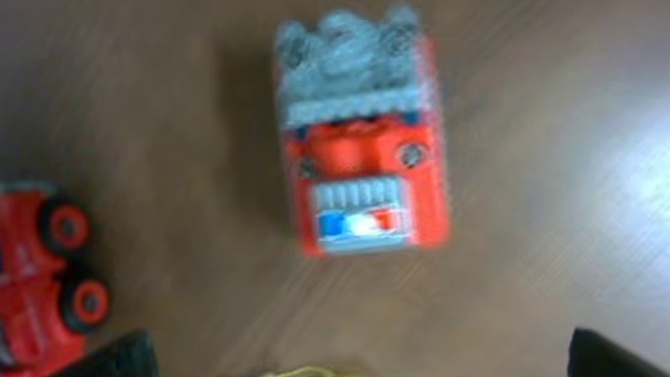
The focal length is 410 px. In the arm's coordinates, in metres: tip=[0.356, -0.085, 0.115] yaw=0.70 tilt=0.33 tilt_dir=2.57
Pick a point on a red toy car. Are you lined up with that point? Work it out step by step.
Red toy car: at (26, 290)
Going straight down, the gripper lands at: (376, 241)
Error right in the picture ≈ -0.167 m
Error up in the picture ≈ -0.019 m
Picture right, in the arm's axes = (cos(yaw), sin(yaw)) = (cos(0.70), sin(0.70)) = (0.765, 0.644)
Picture up, in the arm's axes = (-sin(yaw), cos(yaw)) = (-0.644, 0.765)
Move = error right × picture right + error up × picture up = -0.167 × (0.765, 0.644) + (-0.019) × (-0.644, 0.765) = (-0.116, -0.122) m
Goal = tip + move = (0.356, -0.085) + (-0.116, -0.122) = (0.240, -0.207) m
Distance to move = √((-0.116)² + (-0.122)²) = 0.168 m
Lined up (within 0.02 m)? 0.168 ≥ 0.02, so no
